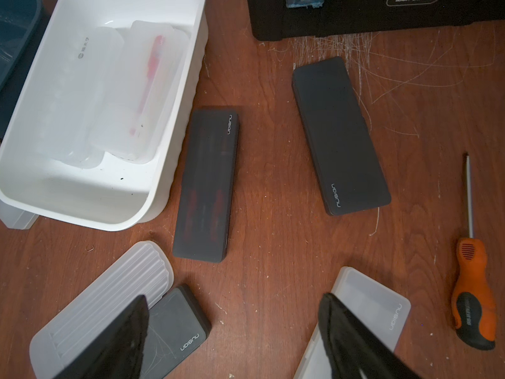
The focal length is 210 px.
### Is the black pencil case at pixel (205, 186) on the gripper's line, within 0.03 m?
No

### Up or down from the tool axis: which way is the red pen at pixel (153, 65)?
Up

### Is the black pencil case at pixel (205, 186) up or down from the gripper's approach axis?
Down

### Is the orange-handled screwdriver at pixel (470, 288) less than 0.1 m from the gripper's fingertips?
No

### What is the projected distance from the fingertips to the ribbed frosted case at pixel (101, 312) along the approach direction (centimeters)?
About 11.9 cm

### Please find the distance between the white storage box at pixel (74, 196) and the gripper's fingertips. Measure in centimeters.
About 33.4 cm

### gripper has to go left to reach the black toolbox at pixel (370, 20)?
No

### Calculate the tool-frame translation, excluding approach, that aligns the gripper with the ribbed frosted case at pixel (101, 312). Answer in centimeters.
Left by 18.1 cm, then down by 17.9 cm

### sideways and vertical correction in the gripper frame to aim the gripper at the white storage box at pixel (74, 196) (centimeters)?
Left by 24.6 cm, then down by 6.9 cm

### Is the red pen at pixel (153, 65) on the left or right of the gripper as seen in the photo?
Left

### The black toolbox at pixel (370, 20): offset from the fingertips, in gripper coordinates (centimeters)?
Right by 18.2 cm, then up by 14.8 cm, then forward by 29.2 cm

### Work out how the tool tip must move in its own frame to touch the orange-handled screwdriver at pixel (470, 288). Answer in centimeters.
Right by 24.3 cm, then down by 9.9 cm, then forward by 9.2 cm

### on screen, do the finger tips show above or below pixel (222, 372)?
Above

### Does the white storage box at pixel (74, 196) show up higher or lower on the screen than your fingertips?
Higher

